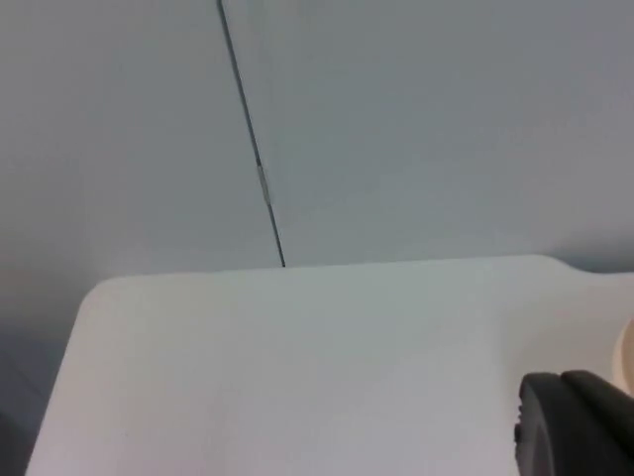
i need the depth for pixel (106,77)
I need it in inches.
around 18.4 in
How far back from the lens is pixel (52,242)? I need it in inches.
around 24.4 in
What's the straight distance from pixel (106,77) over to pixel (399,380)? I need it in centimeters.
around 35.1 cm
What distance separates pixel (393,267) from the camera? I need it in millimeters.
around 634 mm
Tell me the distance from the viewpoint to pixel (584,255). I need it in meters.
around 0.628 m
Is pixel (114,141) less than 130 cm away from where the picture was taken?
yes
